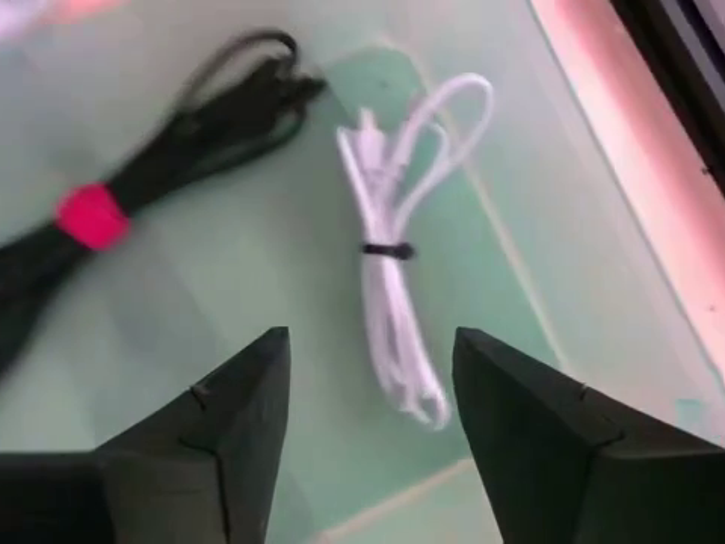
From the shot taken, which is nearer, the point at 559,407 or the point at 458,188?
the point at 559,407

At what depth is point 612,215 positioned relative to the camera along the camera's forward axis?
0.212 m

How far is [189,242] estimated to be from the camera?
0.186 metres

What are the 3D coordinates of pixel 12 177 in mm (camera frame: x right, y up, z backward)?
(-133, 36, -178)

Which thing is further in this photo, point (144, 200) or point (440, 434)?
point (440, 434)

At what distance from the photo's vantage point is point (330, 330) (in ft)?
0.630

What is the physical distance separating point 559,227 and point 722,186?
0.076 m

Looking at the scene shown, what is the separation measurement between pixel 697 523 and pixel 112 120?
20.5cm

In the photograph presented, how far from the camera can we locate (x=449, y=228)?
0.660ft

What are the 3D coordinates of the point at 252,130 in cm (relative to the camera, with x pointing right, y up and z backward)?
(-3.9, 5.0, -17.1)

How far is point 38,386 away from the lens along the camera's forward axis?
0.573 ft

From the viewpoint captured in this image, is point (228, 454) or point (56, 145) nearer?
point (228, 454)

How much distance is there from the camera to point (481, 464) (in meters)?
0.093

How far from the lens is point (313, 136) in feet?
0.641

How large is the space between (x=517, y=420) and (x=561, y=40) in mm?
192

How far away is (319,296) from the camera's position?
0.630ft

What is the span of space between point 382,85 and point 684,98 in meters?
0.129
